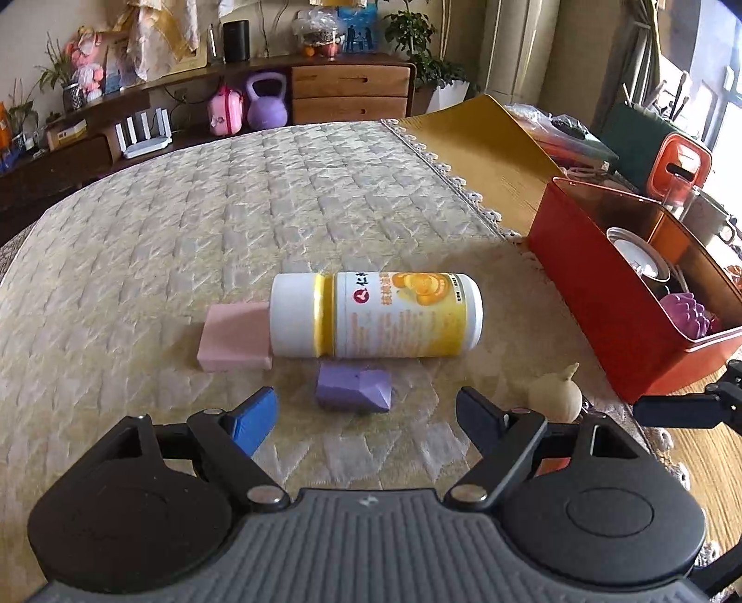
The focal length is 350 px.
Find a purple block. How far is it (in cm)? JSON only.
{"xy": [352, 387], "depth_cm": 16.3}
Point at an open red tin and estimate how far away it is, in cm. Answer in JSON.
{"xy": [617, 324], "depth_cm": 18.1}
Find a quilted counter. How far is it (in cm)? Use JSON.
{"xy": [231, 208], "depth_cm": 29.5}
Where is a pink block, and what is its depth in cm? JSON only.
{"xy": [233, 336], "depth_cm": 18.6}
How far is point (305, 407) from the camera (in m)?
0.17
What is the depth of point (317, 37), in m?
1.13
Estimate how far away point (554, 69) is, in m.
1.23
